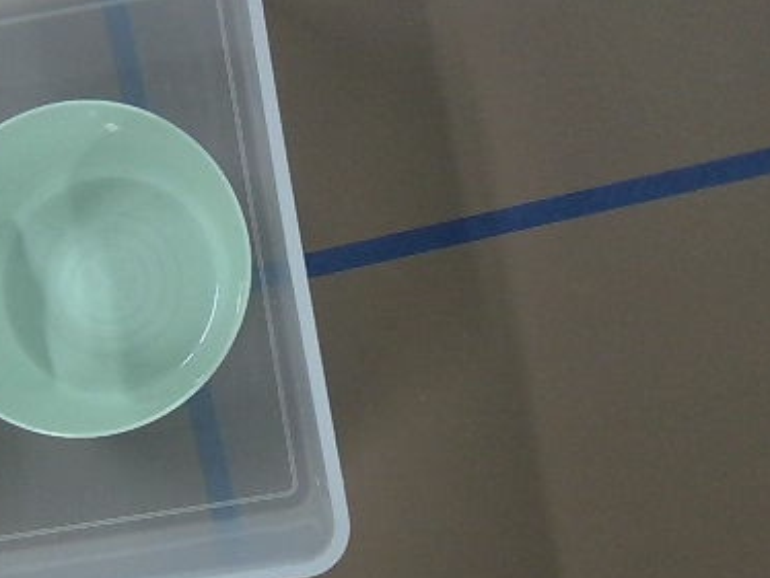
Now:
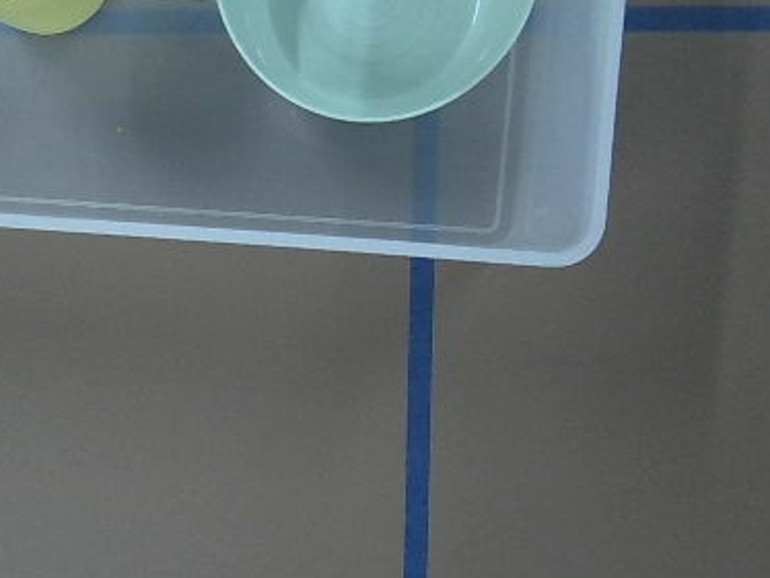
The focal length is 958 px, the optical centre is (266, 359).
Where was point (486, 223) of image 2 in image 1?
[286, 486]
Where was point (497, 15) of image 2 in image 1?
[234, 284]
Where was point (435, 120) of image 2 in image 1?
[206, 393]
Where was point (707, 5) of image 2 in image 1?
[447, 220]
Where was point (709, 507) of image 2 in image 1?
out of view
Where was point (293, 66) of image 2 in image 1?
[49, 375]
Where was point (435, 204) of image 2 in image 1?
[227, 479]
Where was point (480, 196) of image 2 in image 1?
[271, 460]
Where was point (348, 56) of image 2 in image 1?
[103, 350]
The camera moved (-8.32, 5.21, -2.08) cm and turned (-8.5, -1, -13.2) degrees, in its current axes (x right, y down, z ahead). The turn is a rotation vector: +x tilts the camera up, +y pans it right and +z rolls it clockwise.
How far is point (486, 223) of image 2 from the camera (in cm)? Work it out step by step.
Match in image 1: (286, 486)
Lens distortion: small
With the camera's turn undone = (286, 486) rotated by (8.5, 1, 13.2) degrees = (289, 348)
Parallax in x = 289 − 486 = -197 px
Pixels from centre = 289 − 266 = 23 px
Depth = (focal length × move right − pixels from centre × move ahead) / parallax = (958 × (-8.32) − 23 × (-2.08)) / (-197) = (-7970.56 − (-47.84)) / (-197) = -7922.72 / (-197) = 40.2 cm
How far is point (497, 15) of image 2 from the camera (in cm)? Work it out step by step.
Match in image 1: (234, 284)
Lens distortion: small
With the camera's turn undone = (234, 284) rotated by (8.5, 1, 13.2) degrees = (285, 136)
Parallax in x = 285 − 497 = -212 px
Pixels from centre = 285 − 266 = 19 px
Depth = (focal length × move right − pixels from centre × move ahead) / parallax = (958 × (-8.32) − 19 × (-2.08)) / (-212) = (-7970.56 − (-39.52)) / (-212) = -7931.04 / (-212) = 37.4 cm
